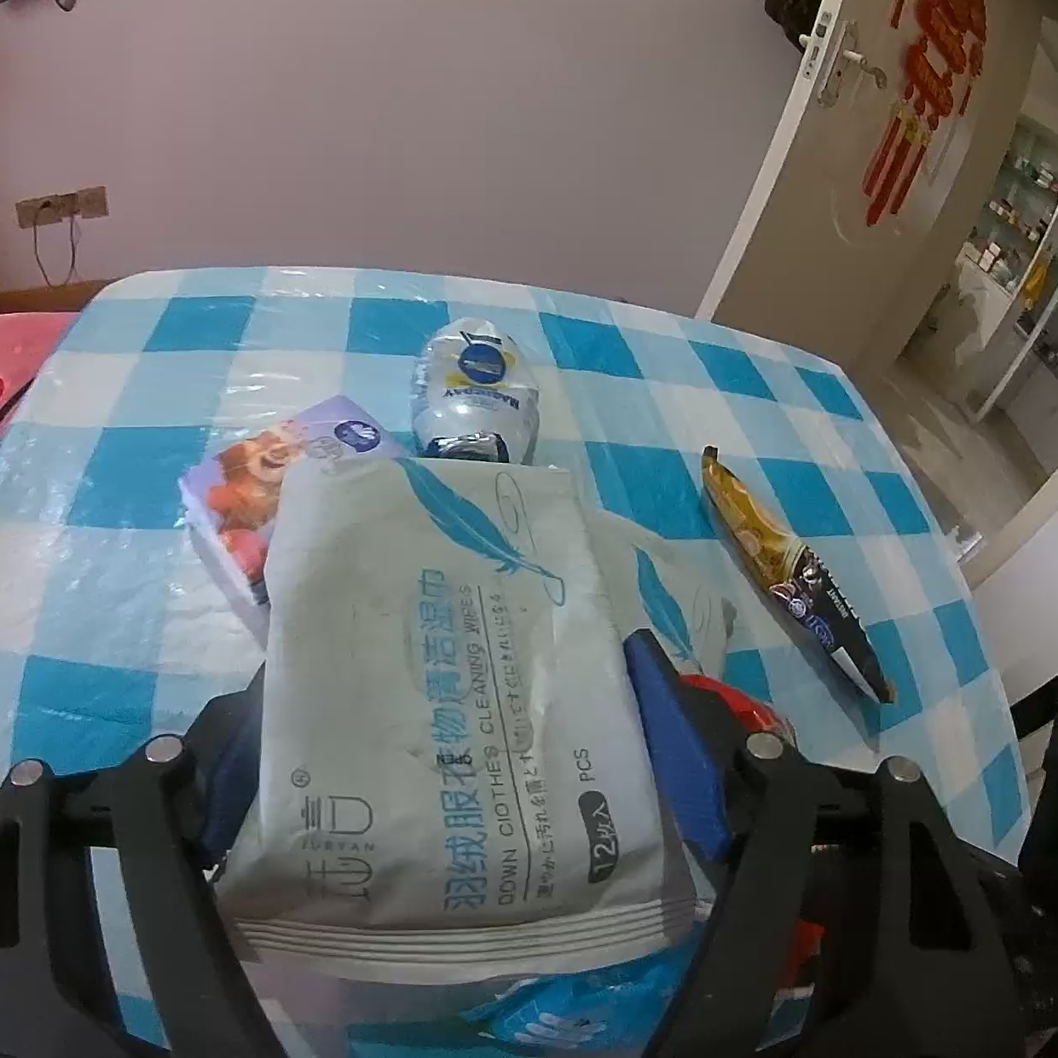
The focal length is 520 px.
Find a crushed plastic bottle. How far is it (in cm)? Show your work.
Pixel: (473, 394)
Opposite edges: (412, 385), (538, 394)
Size in the image = sqrt((538 - 412)^2 + (394 - 385)^2) = 126 px
Actual size: about 5.7 cm
Depth = focal length * actual size / size in the image = 520 * 5.7 / 126 = 23.5 cm
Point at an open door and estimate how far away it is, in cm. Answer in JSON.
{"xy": [848, 155], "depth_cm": 65.3}
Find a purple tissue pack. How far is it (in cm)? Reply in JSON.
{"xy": [260, 496], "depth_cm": 16.1}
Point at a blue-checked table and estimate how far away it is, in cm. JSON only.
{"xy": [115, 547], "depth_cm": 16.5}
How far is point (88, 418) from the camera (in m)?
0.198
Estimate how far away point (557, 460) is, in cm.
23.3
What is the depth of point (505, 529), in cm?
12.3
